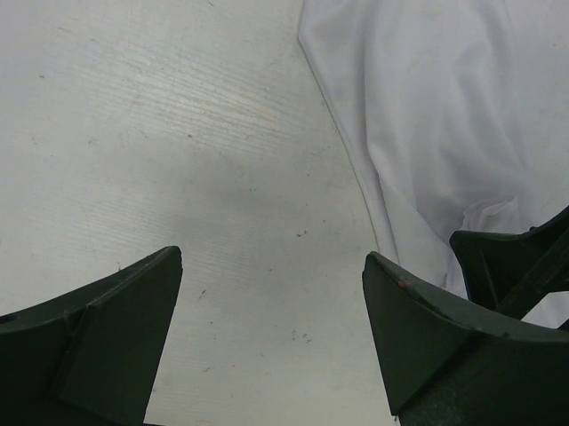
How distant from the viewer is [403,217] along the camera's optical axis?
0.33 m

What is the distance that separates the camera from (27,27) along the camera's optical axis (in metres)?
0.24

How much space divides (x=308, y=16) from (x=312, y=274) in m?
0.22

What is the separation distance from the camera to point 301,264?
321mm

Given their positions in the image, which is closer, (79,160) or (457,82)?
(79,160)

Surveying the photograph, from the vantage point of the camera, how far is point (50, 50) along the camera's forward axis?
9.72 inches

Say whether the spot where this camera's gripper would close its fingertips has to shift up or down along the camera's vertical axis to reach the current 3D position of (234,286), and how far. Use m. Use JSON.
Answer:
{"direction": "down", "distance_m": 0.045}

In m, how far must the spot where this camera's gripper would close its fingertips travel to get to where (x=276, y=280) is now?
0.17

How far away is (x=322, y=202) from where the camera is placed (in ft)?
1.02

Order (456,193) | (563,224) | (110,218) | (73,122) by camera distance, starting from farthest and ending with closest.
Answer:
(456,193) > (110,218) > (73,122) > (563,224)

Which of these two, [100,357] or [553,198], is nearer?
[100,357]

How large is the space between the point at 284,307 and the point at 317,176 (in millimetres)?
126

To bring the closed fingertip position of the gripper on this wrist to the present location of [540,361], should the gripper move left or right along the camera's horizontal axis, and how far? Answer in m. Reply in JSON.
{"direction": "right", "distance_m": 0.040}

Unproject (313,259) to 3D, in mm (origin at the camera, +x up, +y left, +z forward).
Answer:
(-39, -28, 322)

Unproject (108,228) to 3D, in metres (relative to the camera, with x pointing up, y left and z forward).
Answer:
(-0.009, 0.141, 0.281)

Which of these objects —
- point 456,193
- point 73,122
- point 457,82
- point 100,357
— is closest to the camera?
point 100,357

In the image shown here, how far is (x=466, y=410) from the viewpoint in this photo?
0.07 m

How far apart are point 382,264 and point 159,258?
0.261ft

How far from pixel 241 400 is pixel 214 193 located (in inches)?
8.14

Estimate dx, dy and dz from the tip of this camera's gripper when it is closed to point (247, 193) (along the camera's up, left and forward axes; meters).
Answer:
(0.037, 0.025, 0.148)

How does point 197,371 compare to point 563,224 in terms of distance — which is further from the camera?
point 197,371

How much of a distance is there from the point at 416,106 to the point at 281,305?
21.8cm

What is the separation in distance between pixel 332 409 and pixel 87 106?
1.193 ft

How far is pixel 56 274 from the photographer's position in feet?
0.92

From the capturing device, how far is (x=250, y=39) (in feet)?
0.89

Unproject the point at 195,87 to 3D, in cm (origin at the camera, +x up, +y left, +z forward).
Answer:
(10.1, 6.8, 27.1)

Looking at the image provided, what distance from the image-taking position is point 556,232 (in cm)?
16.9
